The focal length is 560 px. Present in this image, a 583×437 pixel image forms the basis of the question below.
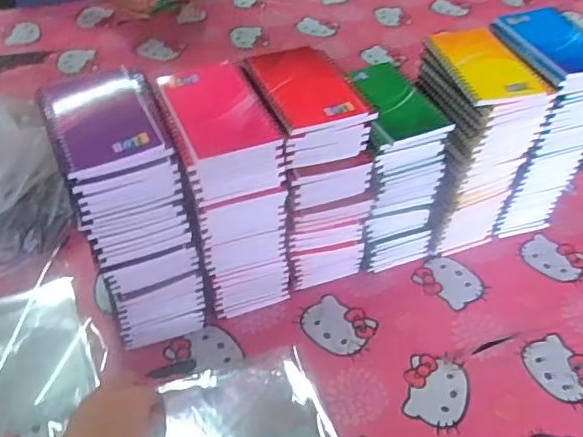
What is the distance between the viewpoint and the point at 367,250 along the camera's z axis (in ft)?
2.31

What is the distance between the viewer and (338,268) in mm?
708

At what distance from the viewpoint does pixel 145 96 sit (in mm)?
519

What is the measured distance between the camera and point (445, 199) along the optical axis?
27.01 inches

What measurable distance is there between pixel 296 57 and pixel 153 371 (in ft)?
1.24

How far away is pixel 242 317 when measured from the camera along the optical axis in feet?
2.25

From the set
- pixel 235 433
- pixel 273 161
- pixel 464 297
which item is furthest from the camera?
pixel 464 297

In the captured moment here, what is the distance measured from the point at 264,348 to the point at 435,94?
355 mm

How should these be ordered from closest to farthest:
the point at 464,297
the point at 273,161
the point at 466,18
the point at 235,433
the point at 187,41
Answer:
the point at 273,161 < the point at 235,433 < the point at 464,297 < the point at 187,41 < the point at 466,18

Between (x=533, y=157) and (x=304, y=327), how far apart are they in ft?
1.14

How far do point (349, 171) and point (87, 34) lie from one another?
77.5 cm

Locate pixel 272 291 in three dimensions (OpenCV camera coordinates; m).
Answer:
(-0.023, 0.089, 0.687)

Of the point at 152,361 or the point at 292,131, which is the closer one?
the point at 292,131

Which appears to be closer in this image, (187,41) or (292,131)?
(292,131)

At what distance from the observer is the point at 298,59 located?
59.3 centimetres

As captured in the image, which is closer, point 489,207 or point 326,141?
point 326,141

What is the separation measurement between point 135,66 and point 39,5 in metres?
0.36

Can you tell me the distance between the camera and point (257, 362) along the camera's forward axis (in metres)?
0.64

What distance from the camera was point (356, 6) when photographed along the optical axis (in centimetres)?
125.0

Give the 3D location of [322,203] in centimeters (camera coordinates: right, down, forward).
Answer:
(3.3, -1.6, 59.3)

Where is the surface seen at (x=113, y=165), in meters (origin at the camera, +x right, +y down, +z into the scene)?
(-0.149, -0.044, 0.470)

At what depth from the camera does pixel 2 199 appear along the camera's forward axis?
657 millimetres

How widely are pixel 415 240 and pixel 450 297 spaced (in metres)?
0.09
